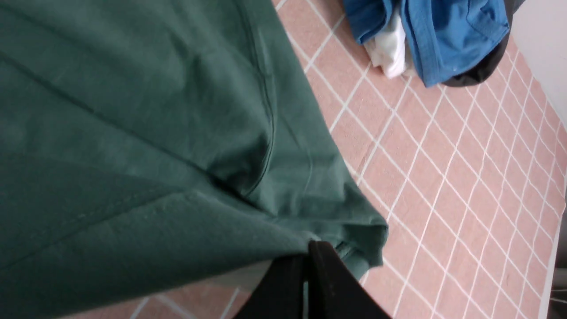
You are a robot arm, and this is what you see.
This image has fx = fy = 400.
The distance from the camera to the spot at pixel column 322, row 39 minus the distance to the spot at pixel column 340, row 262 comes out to 24.8 cm.
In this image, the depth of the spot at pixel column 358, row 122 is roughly 36.3 cm.
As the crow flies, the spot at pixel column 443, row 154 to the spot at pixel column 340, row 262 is 37.6 cm.
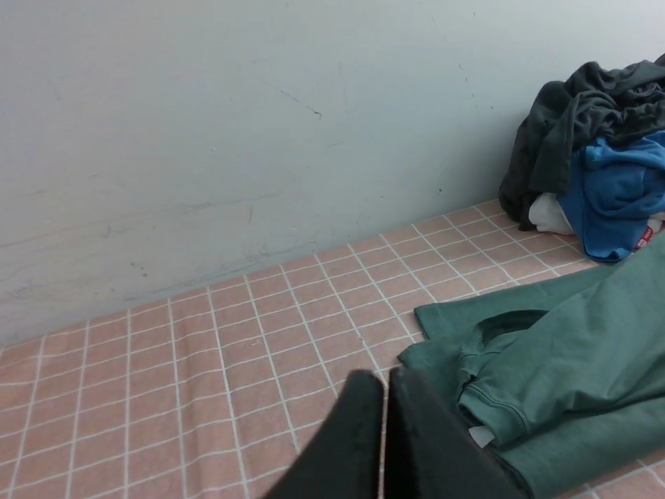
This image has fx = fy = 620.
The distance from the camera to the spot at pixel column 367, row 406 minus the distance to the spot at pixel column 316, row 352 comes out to -54.1 cm.
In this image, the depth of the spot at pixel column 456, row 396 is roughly 53.9 cm.
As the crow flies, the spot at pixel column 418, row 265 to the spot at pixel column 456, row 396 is 24.3 cm.
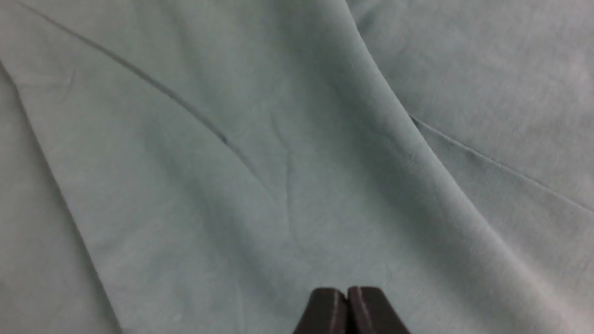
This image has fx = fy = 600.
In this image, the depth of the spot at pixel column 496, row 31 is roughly 25.4 cm.
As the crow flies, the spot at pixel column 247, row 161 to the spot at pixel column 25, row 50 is 12.3 cm.
